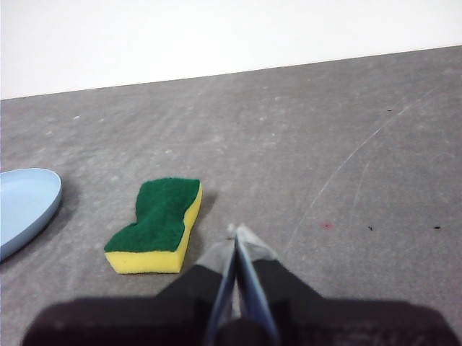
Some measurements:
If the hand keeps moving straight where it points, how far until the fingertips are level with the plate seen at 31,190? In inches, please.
Approx. 10.8 in
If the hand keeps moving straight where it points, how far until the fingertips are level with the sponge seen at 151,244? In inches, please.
Approx. 4.6 in
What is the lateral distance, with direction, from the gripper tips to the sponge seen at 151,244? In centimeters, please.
Left: 7.1 cm
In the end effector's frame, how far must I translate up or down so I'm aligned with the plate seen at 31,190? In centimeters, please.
Down: 10.5 cm
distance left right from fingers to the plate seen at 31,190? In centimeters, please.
Left: 26.8 cm
